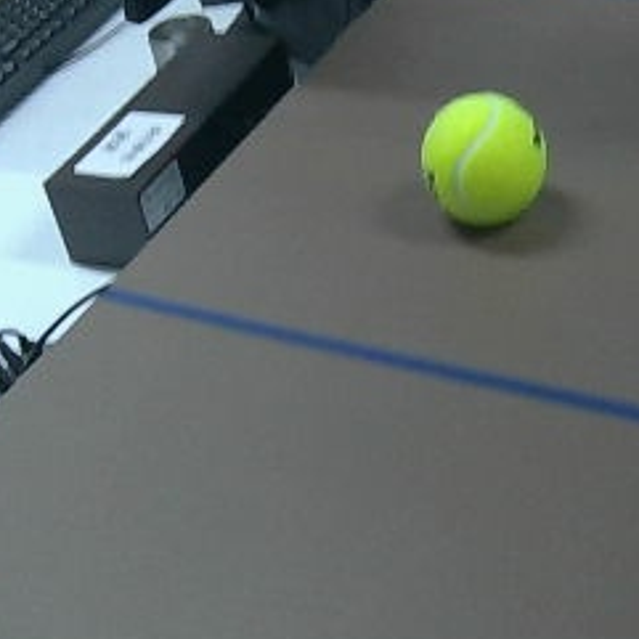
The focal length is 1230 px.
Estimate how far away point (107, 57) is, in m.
1.160
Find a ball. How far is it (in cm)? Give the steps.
Location: (483, 147)
Endpoints: (483, 91), (483, 226)
Size in the image = 226 − 91 = 135 px
Physical size ≈ 7.2 cm
Distance = focal length × physical size ÷ size in the image = 1230 × 7.2 ÷ 135 = 65.6 cm
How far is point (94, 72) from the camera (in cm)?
114.1
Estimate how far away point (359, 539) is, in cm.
51.9
